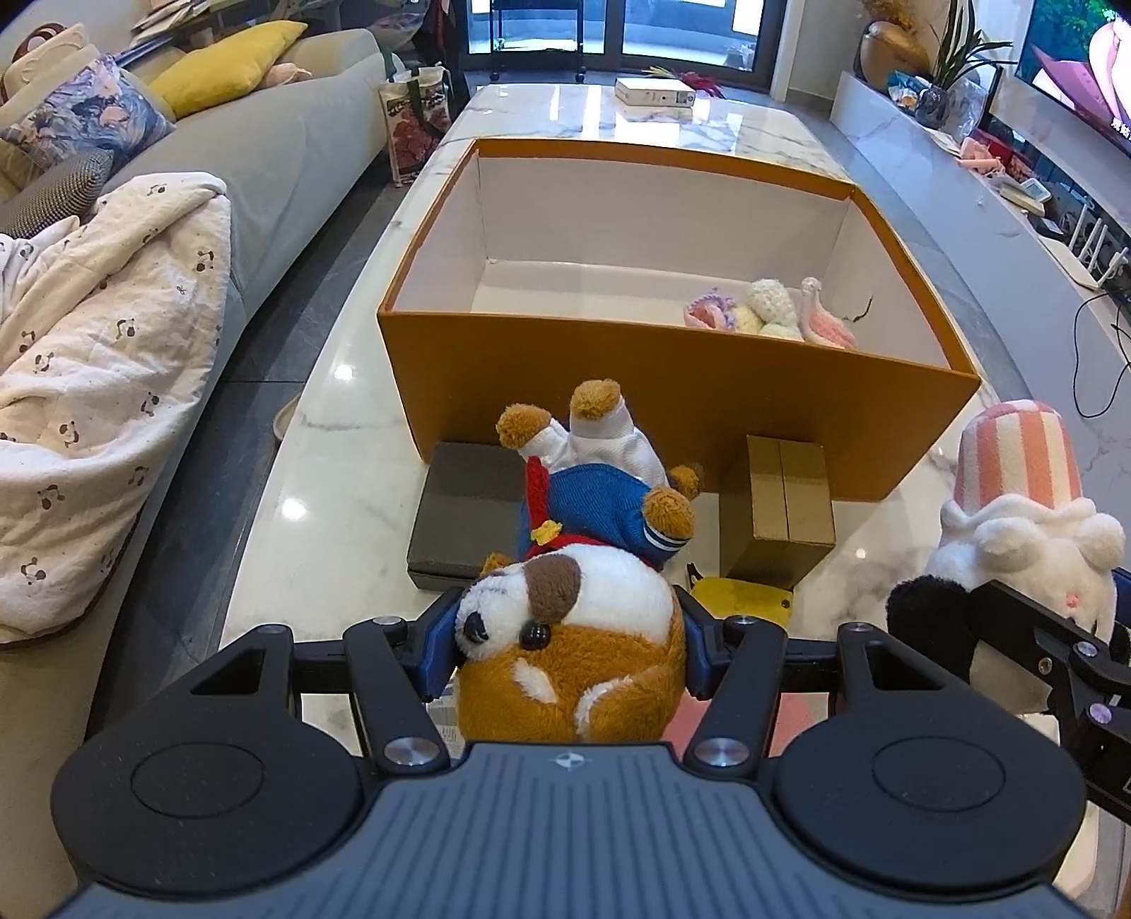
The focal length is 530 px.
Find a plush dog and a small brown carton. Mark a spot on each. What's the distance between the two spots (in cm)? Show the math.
Plush dog: pixel (573, 635), depth: about 10.3 cm
Small brown carton: pixel (781, 510), depth: about 22.8 cm
Gap in the image plane: about 9.8 cm
Depth gap = 22.8 - 10.3 = 12.5 cm
Total distance = sqrt(gap in the image plane^2 + depth gap^2) = sqrt(9.8^2 + 12.5^2) = 15.9 cm
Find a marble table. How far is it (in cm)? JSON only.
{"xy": [339, 452], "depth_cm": 31.2}
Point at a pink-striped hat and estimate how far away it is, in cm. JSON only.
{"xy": [1017, 510], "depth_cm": 12.2}
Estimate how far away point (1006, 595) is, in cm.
11.1
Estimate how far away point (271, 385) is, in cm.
86.4
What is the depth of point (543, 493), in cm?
13.7
